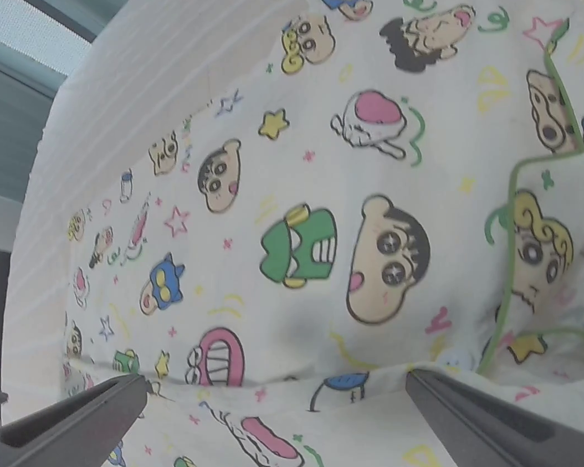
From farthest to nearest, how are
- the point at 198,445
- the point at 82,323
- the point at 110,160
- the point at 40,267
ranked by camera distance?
the point at 40,267 → the point at 110,160 → the point at 82,323 → the point at 198,445

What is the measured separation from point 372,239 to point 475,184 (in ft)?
0.170

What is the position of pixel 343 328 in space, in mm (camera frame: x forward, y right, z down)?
(121, 23, 41)

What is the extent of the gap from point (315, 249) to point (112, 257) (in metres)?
0.220

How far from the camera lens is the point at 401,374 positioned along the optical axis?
0.320 feet

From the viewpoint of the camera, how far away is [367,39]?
163 mm

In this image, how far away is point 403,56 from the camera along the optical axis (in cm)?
15.1

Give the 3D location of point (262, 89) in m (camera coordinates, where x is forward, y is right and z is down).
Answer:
(0.206, -0.021, -0.111)

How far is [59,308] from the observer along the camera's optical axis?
1.005 feet

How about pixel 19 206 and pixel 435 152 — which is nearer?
pixel 435 152

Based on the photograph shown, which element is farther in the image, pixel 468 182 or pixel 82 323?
pixel 82 323

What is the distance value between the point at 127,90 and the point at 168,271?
1.161ft

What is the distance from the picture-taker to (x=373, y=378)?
104 millimetres

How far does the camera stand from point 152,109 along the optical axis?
0.304m

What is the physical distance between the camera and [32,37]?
0.953 meters

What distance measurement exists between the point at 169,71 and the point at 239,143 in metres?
0.211

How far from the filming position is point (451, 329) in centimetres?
10.4

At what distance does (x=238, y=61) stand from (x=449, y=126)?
197 mm

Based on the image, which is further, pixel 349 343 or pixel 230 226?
pixel 230 226

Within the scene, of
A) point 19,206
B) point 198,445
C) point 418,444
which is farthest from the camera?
point 19,206

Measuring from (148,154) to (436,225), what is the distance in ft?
0.885

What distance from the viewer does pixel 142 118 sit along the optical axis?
12.33 inches

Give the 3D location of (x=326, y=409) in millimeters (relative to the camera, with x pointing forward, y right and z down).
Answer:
(111, 16, 75)
